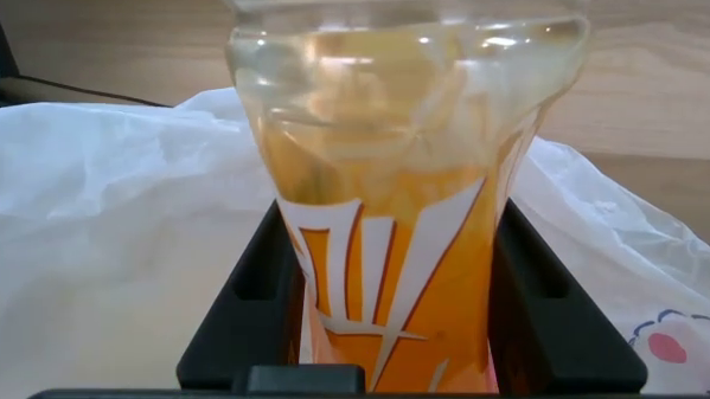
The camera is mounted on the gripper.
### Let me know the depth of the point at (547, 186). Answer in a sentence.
In this image, the depth of the point at (547, 186) is roughly 15.4 centimeters.

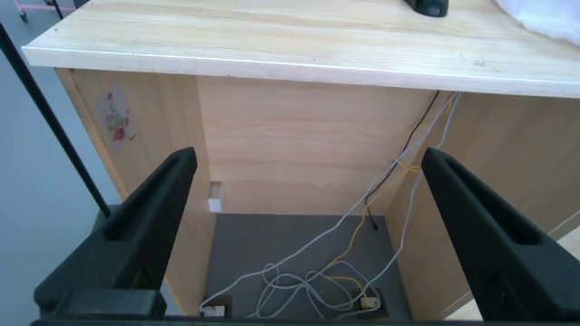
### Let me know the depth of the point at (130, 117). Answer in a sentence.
In this image, the depth of the point at (130, 117) is roughly 44.6 centimeters.

